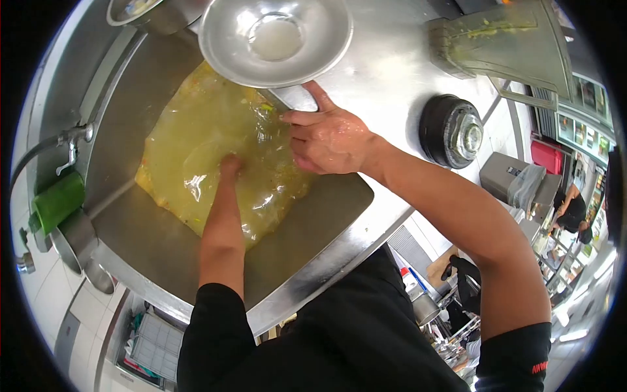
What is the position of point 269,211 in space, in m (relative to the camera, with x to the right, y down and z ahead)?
(-0.144, 0.045, 0.605)

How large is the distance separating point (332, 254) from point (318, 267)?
42mm

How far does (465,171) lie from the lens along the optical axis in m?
1.465

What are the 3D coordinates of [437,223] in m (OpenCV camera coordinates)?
(0.143, 0.033, 0.205)

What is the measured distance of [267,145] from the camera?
0.540 meters

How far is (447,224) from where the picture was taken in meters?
0.191

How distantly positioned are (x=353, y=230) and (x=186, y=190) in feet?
1.684

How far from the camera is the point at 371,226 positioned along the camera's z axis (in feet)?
1.234

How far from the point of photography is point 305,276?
1.310 ft

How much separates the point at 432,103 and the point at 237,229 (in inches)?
17.27

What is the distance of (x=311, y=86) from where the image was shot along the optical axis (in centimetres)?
24.5

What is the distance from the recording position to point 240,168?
1.765 ft

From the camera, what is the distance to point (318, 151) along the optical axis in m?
0.263

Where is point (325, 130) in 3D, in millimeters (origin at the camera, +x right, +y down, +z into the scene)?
(11, -87, 257)

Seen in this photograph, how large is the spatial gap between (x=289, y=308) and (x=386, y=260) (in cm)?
31.6

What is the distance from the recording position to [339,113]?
0.254 metres
